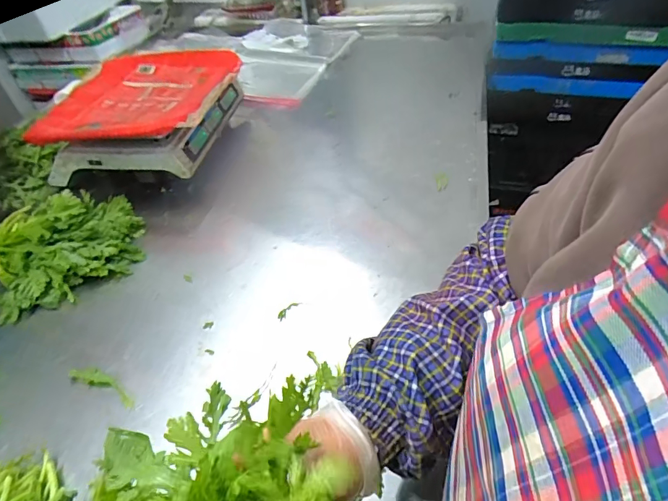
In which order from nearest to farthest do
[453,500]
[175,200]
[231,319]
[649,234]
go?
[649,234]
[453,500]
[231,319]
[175,200]

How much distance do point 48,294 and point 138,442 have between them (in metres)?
0.485

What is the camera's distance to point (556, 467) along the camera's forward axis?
16.3cm

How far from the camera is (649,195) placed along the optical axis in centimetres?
16.3

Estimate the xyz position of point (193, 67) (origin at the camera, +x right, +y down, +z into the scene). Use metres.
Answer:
(-0.298, -0.386, 0.881)

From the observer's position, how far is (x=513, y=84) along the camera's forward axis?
1063 millimetres

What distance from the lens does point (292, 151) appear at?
0.914 m

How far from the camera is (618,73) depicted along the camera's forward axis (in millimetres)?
966

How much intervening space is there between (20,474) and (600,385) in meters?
0.543

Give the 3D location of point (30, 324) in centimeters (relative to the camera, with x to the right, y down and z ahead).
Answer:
(-44.1, 10.7, 60.5)

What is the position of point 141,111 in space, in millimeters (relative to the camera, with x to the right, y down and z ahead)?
(-372, -270, 807)

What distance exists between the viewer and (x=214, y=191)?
0.790 m

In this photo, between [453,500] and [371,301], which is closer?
[453,500]

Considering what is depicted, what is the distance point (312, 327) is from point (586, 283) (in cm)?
39.5

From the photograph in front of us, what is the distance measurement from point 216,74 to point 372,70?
0.544 metres

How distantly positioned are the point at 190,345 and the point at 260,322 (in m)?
0.093

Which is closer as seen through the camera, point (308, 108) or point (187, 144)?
point (187, 144)

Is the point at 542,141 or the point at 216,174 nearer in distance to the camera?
the point at 216,174

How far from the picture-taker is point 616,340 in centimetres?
15.5

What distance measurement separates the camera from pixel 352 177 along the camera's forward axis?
77.0 cm

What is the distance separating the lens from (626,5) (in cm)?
91.7

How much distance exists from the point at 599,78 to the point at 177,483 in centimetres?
117.8

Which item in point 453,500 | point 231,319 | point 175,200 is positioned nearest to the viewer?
point 453,500
